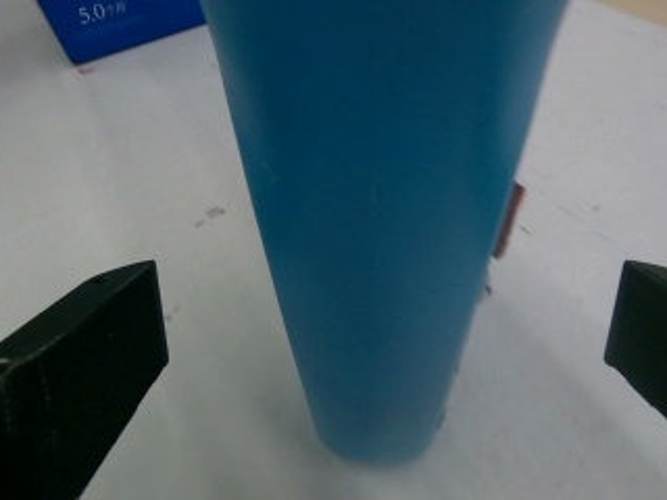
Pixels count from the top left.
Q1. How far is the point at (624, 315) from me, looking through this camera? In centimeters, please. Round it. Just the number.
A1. 9

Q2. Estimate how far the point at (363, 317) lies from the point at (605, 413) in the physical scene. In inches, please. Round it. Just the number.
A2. 5

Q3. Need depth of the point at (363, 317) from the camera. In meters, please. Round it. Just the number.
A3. 0.08

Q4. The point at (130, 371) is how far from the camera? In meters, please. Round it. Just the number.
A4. 0.08

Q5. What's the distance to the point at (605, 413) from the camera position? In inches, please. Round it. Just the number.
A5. 6

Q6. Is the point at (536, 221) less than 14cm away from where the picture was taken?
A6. no

